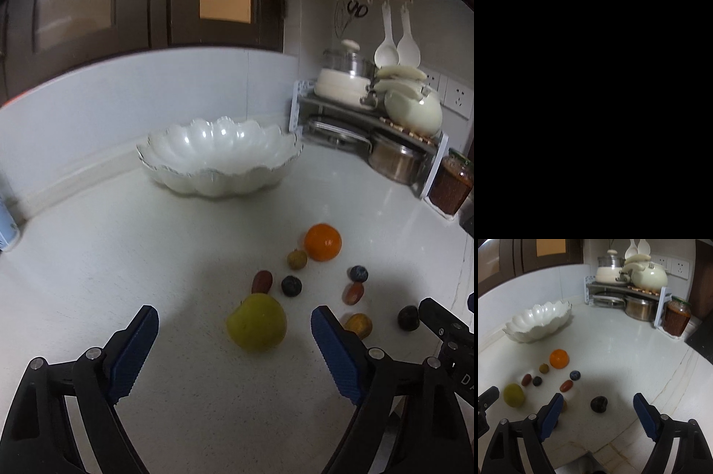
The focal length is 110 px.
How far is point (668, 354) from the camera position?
0.274m

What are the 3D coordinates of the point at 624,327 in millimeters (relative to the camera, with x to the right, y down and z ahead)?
(102, -105, 381)

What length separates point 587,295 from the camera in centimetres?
53.6

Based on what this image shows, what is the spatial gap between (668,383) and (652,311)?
1.036 ft

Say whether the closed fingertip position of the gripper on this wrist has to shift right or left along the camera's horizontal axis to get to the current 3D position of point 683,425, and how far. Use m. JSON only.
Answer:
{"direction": "right", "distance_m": 0.064}

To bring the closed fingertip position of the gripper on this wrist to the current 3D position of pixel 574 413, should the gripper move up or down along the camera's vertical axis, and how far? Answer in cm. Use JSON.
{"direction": "down", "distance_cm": 5.3}

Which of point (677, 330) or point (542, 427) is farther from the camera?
point (677, 330)

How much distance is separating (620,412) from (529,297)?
22.84 inches

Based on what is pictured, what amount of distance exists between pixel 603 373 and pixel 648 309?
33.2 cm

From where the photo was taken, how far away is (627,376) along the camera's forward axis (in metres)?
0.226

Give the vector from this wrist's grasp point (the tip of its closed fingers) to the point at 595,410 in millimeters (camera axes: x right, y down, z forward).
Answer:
(-5, 42, 37)

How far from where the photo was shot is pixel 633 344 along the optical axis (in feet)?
1.004

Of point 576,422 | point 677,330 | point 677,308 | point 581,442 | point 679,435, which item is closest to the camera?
point 679,435

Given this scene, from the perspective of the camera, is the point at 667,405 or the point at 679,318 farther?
the point at 679,318

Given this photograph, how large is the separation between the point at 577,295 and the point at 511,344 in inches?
17.09

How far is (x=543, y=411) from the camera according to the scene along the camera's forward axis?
74mm

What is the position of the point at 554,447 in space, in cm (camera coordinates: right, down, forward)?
(-6.7, 14.4, 12.4)

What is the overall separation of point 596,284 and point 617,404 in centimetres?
50.6

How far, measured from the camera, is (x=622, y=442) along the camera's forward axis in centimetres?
13.2

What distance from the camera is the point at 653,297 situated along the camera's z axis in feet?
1.012

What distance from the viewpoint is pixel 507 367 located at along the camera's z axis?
25.4 cm

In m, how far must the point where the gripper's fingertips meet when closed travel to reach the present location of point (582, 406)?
0.076

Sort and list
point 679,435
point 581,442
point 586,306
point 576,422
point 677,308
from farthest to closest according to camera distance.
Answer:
point 586,306, point 677,308, point 576,422, point 581,442, point 679,435

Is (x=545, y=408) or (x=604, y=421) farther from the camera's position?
(x=604, y=421)

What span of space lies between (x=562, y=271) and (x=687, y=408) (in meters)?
0.706

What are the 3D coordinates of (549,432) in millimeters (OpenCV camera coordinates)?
(-36, 57, 65)

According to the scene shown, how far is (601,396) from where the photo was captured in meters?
0.176
